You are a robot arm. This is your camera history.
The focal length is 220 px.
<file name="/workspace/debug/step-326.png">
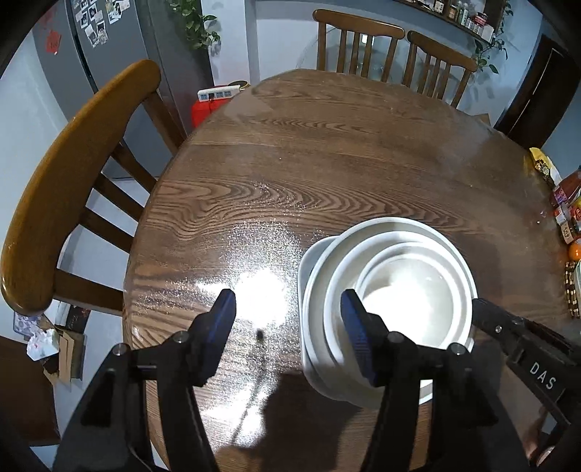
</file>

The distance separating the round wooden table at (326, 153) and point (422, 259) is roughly 194 millimeters.
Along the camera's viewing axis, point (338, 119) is 319 millimeters out.
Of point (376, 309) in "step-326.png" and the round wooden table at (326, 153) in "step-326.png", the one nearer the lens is point (376, 309) in "step-326.png".
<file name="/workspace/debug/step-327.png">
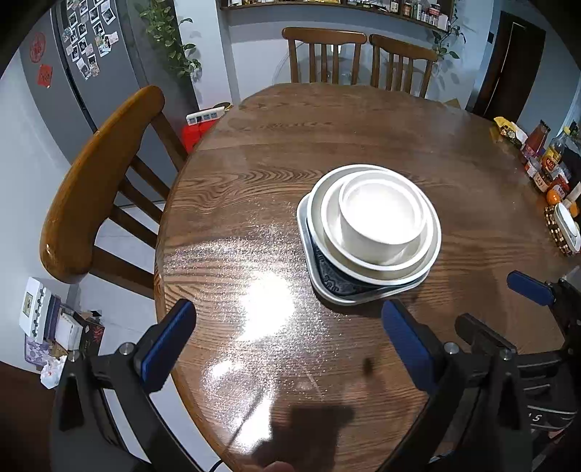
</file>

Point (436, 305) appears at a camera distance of 212 millimeters.
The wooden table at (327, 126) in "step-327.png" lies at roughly 389 millimeters from the camera.
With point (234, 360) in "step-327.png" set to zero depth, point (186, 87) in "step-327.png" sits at 775 millimeters.
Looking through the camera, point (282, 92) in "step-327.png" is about 486 millimeters away.
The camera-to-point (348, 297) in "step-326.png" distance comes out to 110 millimeters.
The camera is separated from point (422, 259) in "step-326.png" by 141 millimeters.
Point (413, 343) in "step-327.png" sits 74 millimeters from the camera.
